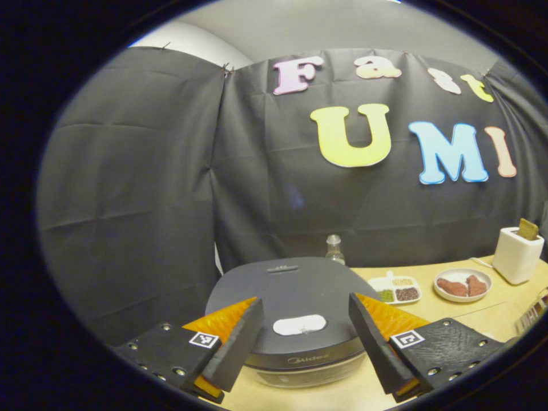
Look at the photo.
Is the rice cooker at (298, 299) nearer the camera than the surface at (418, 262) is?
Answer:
yes
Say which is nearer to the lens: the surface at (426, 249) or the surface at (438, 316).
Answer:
the surface at (438, 316)
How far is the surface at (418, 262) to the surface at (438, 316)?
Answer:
about 41.5 centimeters
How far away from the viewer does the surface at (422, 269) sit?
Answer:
about 46.4 centimeters
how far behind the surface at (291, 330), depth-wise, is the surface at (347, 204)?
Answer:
about 53.2 centimeters
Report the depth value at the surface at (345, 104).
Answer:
about 66.1 centimeters
